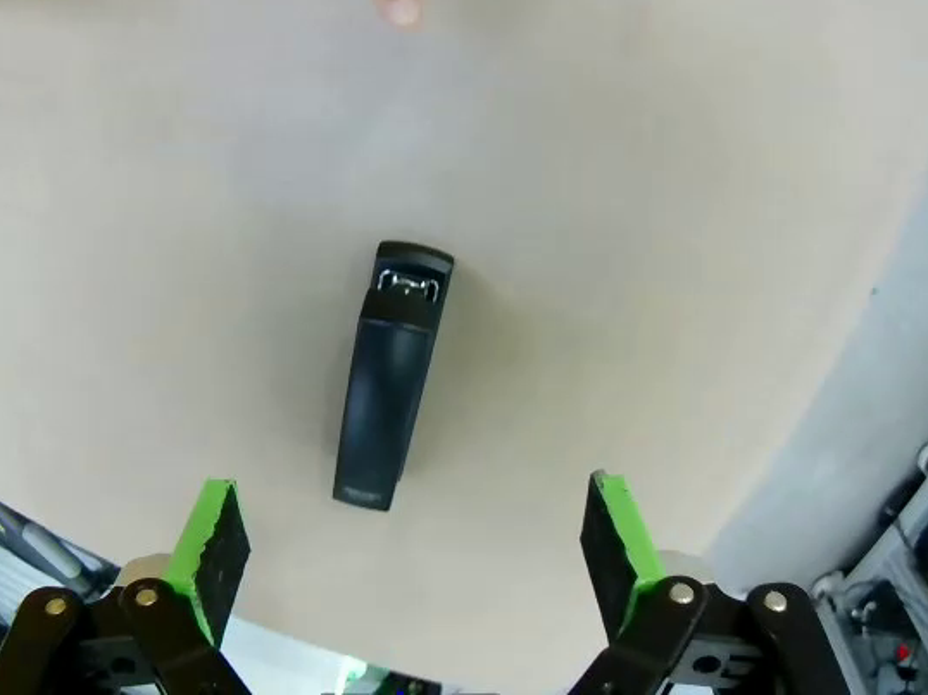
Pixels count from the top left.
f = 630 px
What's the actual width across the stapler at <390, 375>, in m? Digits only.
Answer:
0.03
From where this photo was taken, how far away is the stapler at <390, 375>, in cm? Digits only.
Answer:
23
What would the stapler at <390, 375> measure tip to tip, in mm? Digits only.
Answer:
119
